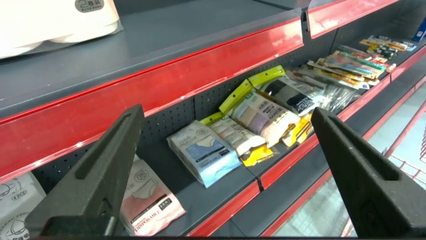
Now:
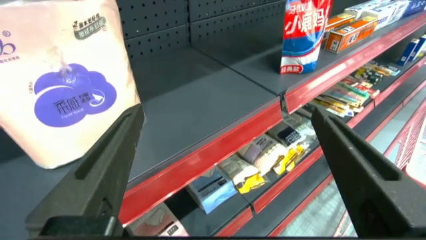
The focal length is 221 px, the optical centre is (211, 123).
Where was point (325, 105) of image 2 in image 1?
[337, 77]
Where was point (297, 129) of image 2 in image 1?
[309, 96]
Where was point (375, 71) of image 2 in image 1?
[389, 47]
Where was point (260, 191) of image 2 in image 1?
[268, 163]
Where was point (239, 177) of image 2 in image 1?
[243, 147]
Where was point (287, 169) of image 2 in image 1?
[298, 140]
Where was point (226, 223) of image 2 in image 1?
[229, 198]
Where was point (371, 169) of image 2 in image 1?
on the gripper
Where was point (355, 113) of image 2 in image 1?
[370, 86]
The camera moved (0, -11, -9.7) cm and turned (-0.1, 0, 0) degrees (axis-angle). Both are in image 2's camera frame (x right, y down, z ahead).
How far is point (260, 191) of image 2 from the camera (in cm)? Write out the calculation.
Same point in image 1: (268, 163)
Lens distortion: small
Corrected for the turn = (268, 163) rotated by (0.1, 0, 0) degrees = (268, 163)
Parallax in y = 163 − 191 = -28 px
Pixels from centre = 163 − 123 = 40 px
Depth = (focal length × move down − pixels from centre × move ahead) ÷ parallax = (221 × (-11) − 40 × (-9.7)) ÷ (-28) = (-2431 − (-388)) ÷ (-28) = -2043 ÷ (-28) = 73.0 cm
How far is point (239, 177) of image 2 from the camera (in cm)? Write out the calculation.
Same point in image 1: (243, 147)
Lens distortion: small
Corrected for the turn = (243, 147) rotated by (0.1, 0, 0) degrees = (243, 147)
Parallax in y = 147 − 177 = -30 px
Pixels from centre = 147 − 123 = 24 px
Depth = (focal length × move down − pixels from centre × move ahead) ÷ parallax = (221 × (-11) − 24 × (-9.7)) ÷ (-30) = (-2431 − (-232.8)) ÷ (-30) = -2198.2 ÷ (-30) = 73.3 cm
